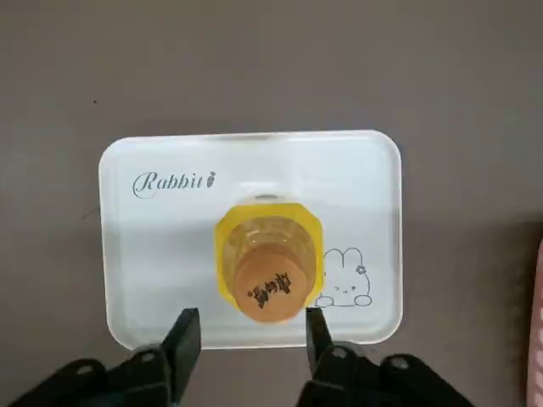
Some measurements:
Question: Please identify which of the Rock Sugar Pear at column 267, row 268 and point column 390, row 327 is nearest the camera.
Answer: the Rock Sugar Pear at column 267, row 268

Question: Tell me if point column 311, row 245 is farther away than point column 254, row 169. Reply YES or NO.
Answer: NO

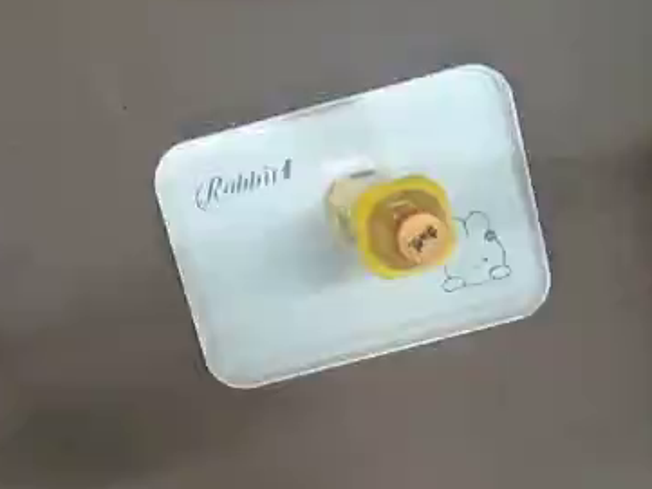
Question: Please identify which of the Rock Sugar Pear at column 409, row 224 and point column 78, row 29 is nearest the camera.
Answer: the Rock Sugar Pear at column 409, row 224

